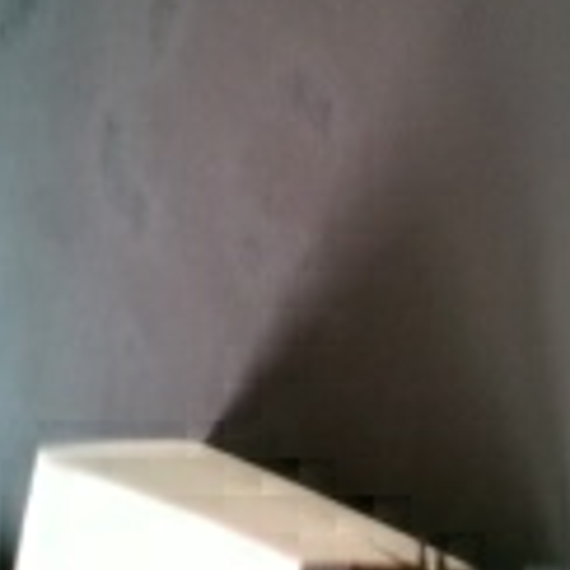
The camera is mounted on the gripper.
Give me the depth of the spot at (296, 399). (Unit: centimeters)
21.8
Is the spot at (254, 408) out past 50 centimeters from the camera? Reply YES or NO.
NO
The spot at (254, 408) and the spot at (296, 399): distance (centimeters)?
1.2
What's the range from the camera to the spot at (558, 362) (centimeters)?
20.6
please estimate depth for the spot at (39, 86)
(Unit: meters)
0.214
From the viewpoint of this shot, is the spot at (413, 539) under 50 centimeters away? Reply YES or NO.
YES
